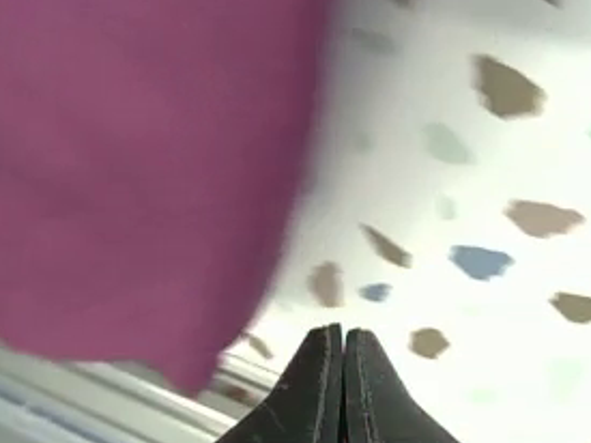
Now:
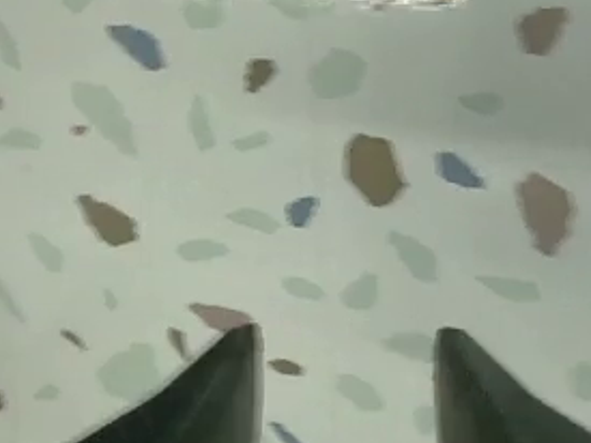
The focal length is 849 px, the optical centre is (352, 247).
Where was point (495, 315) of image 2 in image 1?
[361, 68]
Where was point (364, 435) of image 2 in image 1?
hidden
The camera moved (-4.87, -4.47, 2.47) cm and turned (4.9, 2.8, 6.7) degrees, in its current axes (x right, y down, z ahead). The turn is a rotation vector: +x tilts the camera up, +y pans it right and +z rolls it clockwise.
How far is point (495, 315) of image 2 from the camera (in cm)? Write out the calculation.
Same point in image 1: (361, 68)
Lens distortion: small
Without the rotation = (361, 68) rotated by (-4.9, -2.8, -6.7) degrees = (303, 145)
Disparity in x = 303 - 495 = -192 px
Pixels from centre = 303 - 352 = -49 px
Depth = (focal length * move right - pixels from centre * move ahead) / disparity = (849 * (-4.87) - (-49) * 2.47) / (-192) = (-4134.63 - (-121.03)) / (-192) = -4013.6 / (-192) = 20.9 cm
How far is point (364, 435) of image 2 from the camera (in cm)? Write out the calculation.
Same point in image 1: hidden, so can't triangulate
Estimated depth ≈ 25.1 cm
